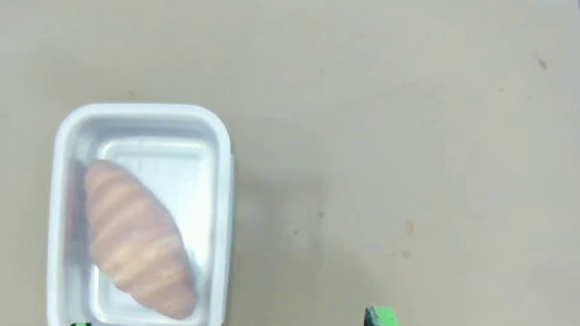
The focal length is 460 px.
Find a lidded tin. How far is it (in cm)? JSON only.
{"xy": [142, 231], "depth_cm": 34.9}
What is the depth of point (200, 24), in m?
0.385
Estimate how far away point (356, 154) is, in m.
0.380
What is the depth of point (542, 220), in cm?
37.2
